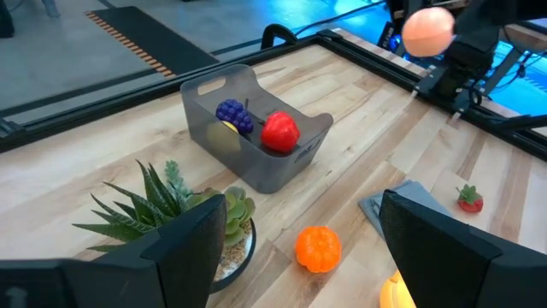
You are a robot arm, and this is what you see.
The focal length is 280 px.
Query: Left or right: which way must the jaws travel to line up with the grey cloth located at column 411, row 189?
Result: right
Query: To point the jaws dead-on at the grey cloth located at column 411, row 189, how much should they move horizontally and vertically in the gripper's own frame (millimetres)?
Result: 195mm to the right; 135mm down
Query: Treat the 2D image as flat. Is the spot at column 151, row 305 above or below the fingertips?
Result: below
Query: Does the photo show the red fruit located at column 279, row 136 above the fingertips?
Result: yes
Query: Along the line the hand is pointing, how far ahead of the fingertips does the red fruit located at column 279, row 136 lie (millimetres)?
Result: about 302mm
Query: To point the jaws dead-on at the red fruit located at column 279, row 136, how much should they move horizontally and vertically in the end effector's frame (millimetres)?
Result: 6mm to the left; 57mm down
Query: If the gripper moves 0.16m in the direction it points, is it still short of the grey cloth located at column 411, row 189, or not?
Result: yes
